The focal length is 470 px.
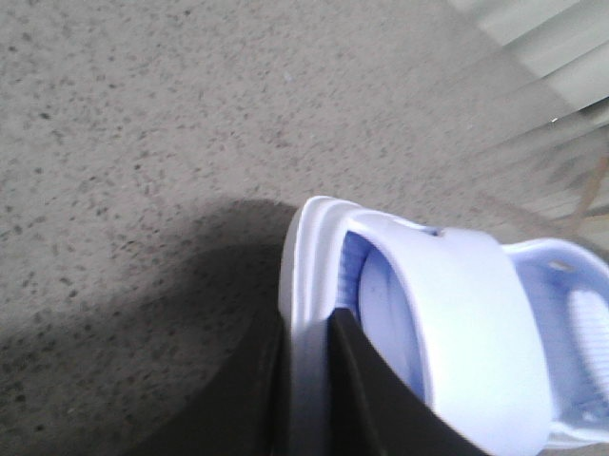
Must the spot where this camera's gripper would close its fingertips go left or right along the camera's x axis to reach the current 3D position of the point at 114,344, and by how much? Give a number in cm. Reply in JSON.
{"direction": "left", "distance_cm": 5.6}

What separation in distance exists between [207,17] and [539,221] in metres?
0.373

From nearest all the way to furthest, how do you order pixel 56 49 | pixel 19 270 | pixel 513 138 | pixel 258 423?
pixel 258 423 → pixel 19 270 → pixel 56 49 → pixel 513 138

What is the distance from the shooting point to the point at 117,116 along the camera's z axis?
167mm

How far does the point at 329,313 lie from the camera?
110 millimetres

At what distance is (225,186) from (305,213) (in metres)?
0.064

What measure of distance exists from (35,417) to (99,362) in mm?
20

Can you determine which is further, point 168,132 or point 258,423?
point 168,132

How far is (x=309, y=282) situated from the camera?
116 millimetres

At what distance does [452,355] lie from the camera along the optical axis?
138mm

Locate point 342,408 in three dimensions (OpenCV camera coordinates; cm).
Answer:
(0.7, 3.7, 8.8)

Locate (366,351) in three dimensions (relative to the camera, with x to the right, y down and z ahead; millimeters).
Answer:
(12, 28, 92)

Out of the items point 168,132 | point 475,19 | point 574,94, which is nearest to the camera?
point 168,132

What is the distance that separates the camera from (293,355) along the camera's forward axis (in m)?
0.102

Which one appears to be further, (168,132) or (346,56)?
(346,56)

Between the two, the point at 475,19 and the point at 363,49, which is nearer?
the point at 363,49

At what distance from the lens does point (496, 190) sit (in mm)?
405

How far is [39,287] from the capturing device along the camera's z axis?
0.132 meters

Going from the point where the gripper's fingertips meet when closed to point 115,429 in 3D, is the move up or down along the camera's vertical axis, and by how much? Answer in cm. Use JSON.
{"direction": "down", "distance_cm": 2.9}

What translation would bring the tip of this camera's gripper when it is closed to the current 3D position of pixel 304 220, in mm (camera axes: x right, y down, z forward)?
(0, -30, 17)

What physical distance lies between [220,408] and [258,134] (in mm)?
159

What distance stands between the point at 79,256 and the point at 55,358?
0.098ft

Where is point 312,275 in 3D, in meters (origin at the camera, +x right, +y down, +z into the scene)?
(0.002, 0.017, 0.118)

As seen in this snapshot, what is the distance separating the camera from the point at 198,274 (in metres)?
0.169

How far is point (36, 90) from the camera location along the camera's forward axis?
0.150 metres

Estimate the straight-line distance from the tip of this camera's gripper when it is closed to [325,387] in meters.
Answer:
0.016
